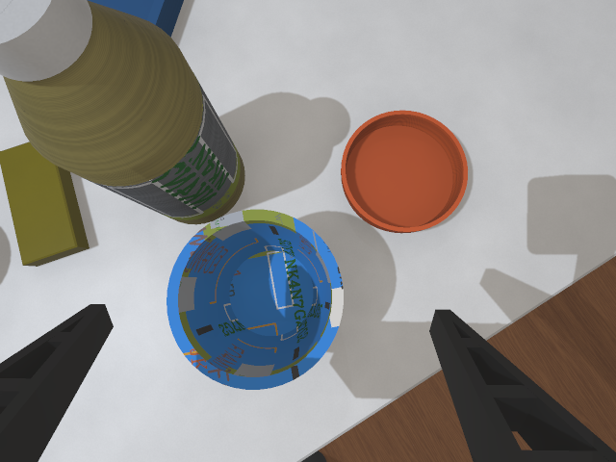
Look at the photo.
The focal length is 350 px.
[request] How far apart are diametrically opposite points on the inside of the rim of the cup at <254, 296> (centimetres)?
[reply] approximately 6.4 centimetres
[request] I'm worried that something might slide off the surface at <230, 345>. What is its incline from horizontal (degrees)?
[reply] approximately 82°
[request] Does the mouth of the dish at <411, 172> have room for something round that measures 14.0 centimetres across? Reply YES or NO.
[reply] NO
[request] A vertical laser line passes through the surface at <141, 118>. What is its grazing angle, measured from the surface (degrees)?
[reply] approximately 31°
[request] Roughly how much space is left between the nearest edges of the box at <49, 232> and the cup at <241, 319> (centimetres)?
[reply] approximately 8.0 centimetres
